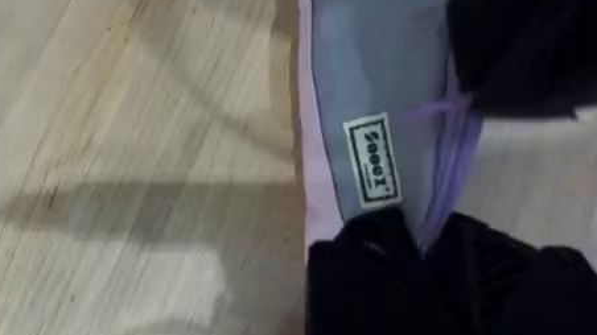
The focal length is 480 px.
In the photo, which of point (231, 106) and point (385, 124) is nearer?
point (385, 124)

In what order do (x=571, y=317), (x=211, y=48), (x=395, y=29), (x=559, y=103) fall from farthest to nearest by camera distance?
(x=211, y=48) > (x=395, y=29) > (x=571, y=317) > (x=559, y=103)

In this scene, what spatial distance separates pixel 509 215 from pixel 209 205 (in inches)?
6.74

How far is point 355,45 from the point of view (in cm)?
19.7

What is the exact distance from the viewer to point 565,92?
0.344 ft

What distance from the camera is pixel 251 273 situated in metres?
0.245

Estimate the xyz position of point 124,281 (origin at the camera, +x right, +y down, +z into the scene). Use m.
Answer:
(-0.085, 0.056, 0.233)

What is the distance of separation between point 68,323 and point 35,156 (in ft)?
0.271

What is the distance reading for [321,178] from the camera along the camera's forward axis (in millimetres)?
205

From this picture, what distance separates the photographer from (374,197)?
0.193 metres

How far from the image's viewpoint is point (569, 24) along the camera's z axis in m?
0.099

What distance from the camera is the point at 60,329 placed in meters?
0.224

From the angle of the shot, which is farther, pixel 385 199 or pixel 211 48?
pixel 211 48

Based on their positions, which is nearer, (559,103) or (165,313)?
(559,103)

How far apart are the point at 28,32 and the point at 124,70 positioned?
0.164 ft

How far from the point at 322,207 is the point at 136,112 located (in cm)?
11.2

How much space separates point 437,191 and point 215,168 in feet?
0.395

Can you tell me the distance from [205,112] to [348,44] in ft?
0.300

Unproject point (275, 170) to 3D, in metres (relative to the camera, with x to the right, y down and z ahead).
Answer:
(-0.012, 0.002, 0.256)

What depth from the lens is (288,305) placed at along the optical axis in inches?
9.69

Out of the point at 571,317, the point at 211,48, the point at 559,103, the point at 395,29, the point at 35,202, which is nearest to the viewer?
the point at 559,103

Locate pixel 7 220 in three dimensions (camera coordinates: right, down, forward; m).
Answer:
(-0.139, 0.026, 0.228)

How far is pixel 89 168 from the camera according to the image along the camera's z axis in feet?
0.783
